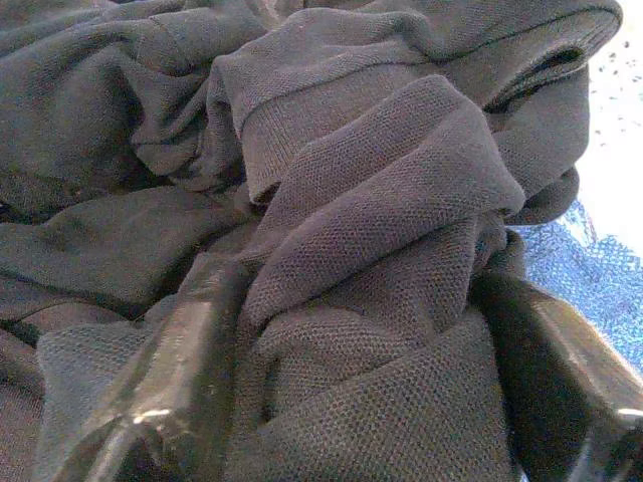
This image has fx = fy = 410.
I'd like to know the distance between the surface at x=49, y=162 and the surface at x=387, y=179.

13.0 centimetres

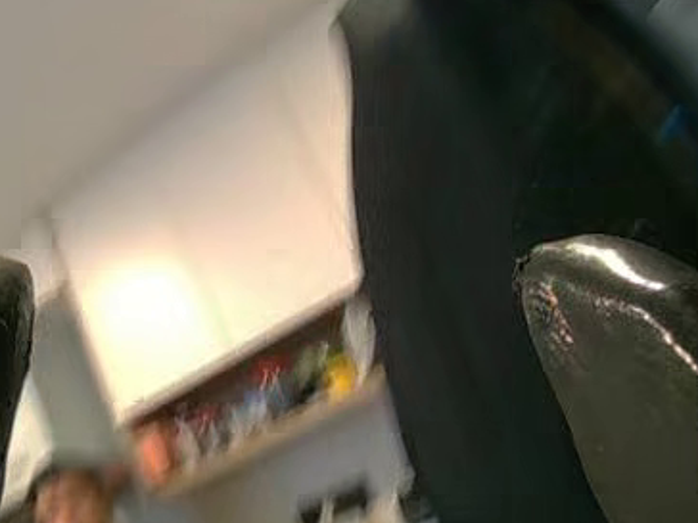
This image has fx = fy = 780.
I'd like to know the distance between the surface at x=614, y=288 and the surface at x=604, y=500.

2.4 centimetres

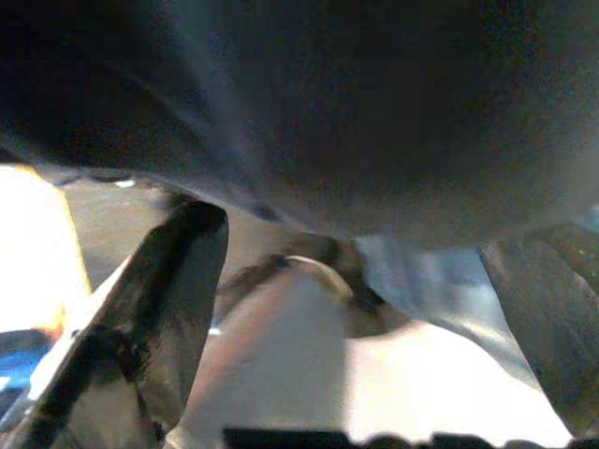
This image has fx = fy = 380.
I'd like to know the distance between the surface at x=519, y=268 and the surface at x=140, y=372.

7.5 centimetres

